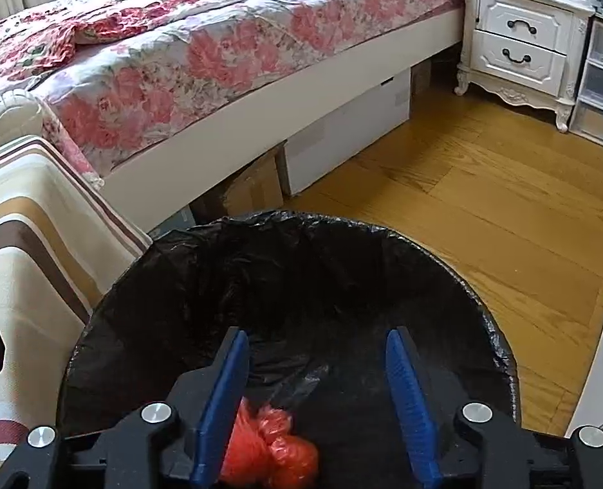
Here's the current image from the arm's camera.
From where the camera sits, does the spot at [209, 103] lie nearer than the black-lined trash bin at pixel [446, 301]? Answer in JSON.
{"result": false}
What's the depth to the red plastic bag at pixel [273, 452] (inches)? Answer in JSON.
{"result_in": 9.9}
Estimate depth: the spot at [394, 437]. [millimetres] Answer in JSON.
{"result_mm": 235}
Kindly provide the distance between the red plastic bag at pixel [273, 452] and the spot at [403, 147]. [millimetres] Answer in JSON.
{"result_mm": 1238}
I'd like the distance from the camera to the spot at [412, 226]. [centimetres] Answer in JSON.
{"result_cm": 105.9}
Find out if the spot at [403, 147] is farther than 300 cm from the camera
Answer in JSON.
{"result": false}
